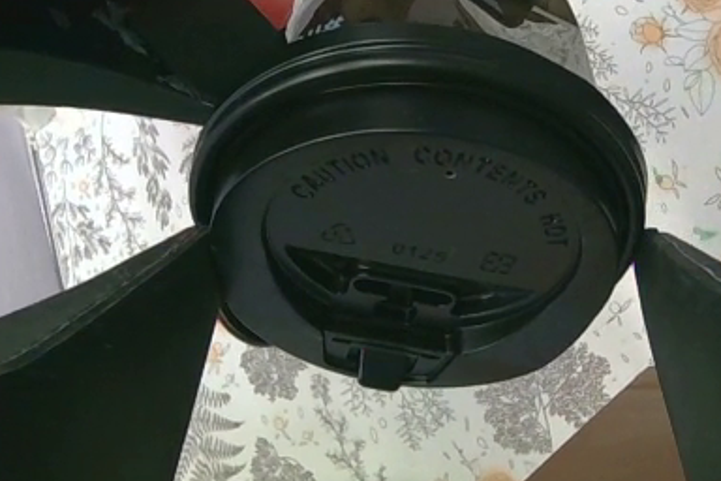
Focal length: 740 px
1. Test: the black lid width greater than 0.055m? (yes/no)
yes
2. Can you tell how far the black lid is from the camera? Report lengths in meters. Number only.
0.124
